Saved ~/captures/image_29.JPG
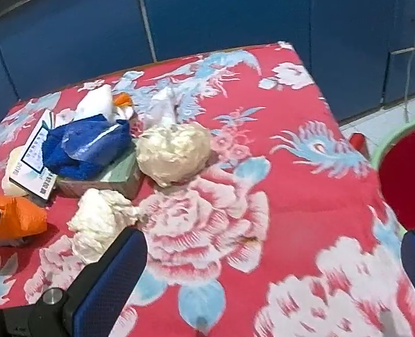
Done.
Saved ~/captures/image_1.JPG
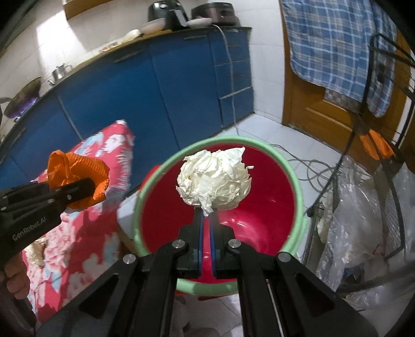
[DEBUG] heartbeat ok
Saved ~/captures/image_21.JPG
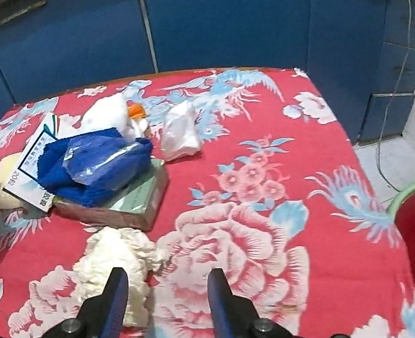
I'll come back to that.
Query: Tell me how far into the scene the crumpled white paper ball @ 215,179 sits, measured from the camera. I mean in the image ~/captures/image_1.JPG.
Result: ~0.107 metres
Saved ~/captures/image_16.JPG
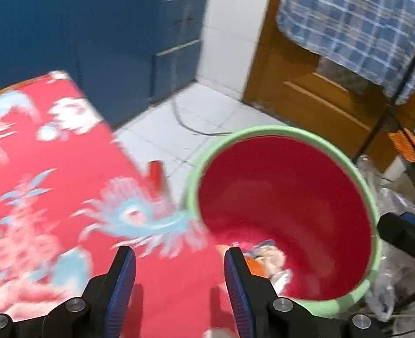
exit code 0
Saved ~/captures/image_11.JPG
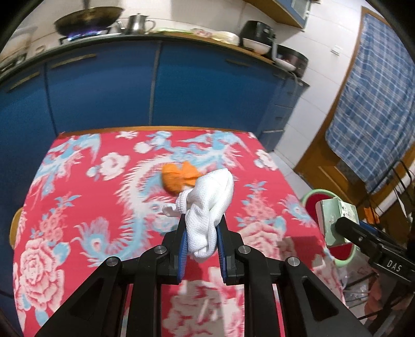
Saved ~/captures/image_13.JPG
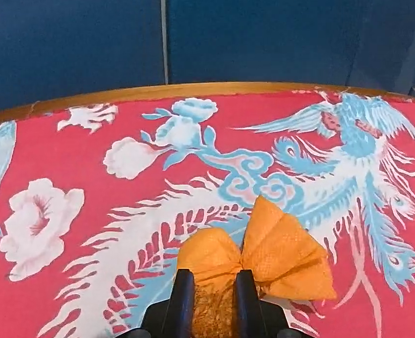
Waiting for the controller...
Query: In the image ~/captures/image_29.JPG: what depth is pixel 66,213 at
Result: ~0.274 metres
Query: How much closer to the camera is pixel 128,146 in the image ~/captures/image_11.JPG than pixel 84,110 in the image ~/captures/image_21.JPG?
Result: 0.050 metres
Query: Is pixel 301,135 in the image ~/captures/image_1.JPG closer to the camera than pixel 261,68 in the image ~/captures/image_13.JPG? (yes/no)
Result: no
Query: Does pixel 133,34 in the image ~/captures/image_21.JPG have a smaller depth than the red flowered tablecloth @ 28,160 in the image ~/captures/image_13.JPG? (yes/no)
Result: no
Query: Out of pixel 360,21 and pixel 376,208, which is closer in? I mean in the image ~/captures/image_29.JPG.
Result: pixel 376,208
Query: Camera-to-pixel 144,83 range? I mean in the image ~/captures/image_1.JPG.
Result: ~0.644 metres
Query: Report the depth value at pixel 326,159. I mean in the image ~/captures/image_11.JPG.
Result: ~1.079 metres
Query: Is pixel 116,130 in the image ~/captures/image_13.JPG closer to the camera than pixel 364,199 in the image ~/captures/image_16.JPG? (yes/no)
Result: yes
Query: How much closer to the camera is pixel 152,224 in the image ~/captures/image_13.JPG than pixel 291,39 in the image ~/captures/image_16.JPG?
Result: 0.855 metres
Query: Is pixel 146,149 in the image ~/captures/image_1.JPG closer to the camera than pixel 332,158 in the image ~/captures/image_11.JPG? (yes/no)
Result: yes
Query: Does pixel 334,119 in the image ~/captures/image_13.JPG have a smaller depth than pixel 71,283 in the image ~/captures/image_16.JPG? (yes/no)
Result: no
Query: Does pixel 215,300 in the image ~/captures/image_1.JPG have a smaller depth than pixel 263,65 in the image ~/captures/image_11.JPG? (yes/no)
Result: yes
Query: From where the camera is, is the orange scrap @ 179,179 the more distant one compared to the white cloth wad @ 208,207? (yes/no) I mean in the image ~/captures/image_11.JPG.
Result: yes
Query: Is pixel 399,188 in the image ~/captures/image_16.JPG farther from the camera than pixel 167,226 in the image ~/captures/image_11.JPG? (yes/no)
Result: yes
